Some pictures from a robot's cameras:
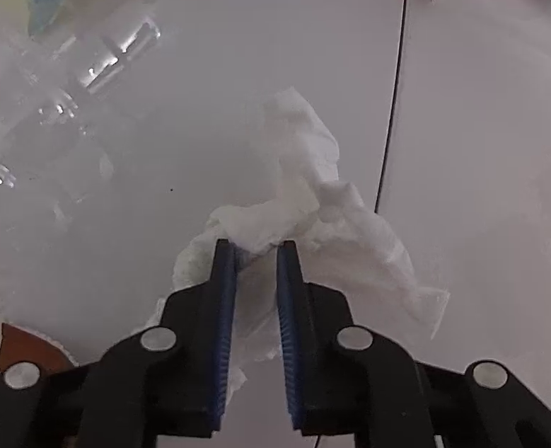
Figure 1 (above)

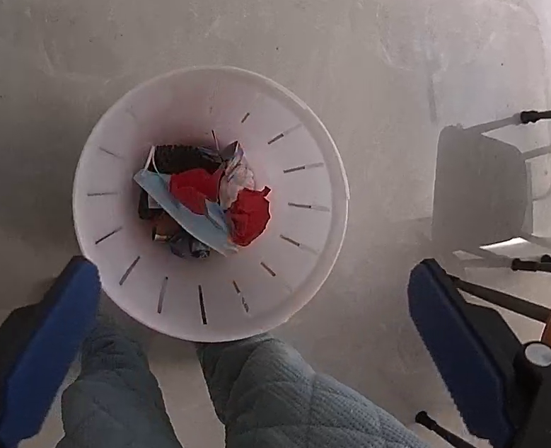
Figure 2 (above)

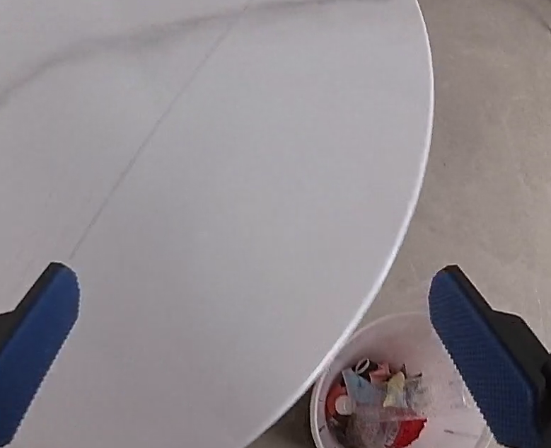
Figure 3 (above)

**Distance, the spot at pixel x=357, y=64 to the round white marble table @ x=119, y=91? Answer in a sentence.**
The Euclidean distance from the spot at pixel x=357, y=64 to the round white marble table @ x=119, y=91 measures 251 mm.

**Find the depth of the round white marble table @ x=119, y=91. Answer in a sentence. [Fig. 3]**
Seen from the camera, the round white marble table @ x=119, y=91 lies at a depth of 416 mm.

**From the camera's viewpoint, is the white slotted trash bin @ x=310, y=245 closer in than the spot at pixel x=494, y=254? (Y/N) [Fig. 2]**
Y.

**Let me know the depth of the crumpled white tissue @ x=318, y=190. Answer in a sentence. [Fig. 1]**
The crumpled white tissue @ x=318, y=190 has a depth from the camera of 122 mm.

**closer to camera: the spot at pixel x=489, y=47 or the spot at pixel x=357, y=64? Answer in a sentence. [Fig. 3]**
Looking at the spot at pixel x=489, y=47 and the spot at pixel x=357, y=64, what sits nearer the lens is the spot at pixel x=357, y=64.

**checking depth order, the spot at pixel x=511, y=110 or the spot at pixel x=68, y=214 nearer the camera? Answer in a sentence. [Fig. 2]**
Comparing the spot at pixel x=511, y=110 and the spot at pixel x=68, y=214, the smaller distance from the camera belongs to the spot at pixel x=68, y=214.

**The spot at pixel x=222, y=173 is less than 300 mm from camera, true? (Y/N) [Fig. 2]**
N.

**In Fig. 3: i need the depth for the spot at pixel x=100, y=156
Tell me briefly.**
The depth of the spot at pixel x=100, y=156 is 385 mm.

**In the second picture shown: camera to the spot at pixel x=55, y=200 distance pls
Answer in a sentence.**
The spot at pixel x=55, y=200 has a depth from the camera of 817 mm.

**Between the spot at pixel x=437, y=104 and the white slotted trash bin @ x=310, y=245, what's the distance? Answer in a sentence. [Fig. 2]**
The 3D distance between the spot at pixel x=437, y=104 and the white slotted trash bin @ x=310, y=245 comes to 752 mm.

